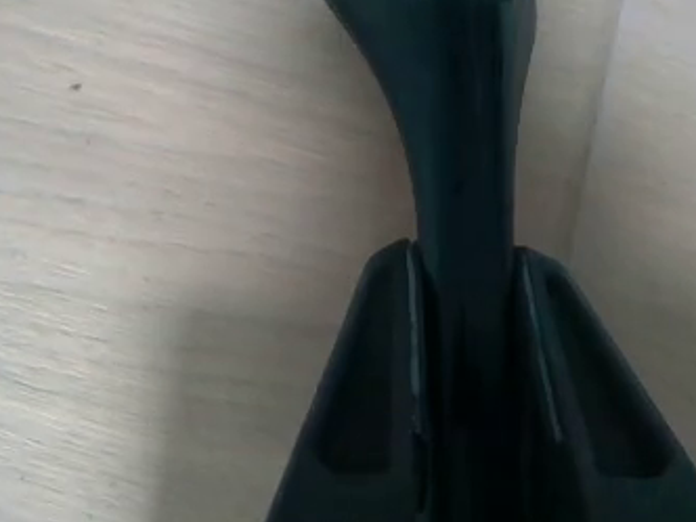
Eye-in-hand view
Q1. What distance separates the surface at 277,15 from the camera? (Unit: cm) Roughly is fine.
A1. The camera is 16 centimeters from the surface at 277,15.

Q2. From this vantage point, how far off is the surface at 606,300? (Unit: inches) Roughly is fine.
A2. The camera is 5 inches from the surface at 606,300.

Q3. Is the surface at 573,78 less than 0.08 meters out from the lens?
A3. nope

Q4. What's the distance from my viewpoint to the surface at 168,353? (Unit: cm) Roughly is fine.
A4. That's 14 centimeters.

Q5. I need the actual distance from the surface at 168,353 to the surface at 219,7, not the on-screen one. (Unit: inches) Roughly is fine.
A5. Around 3 inches, point to point.

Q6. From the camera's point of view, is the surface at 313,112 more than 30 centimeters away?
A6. nope

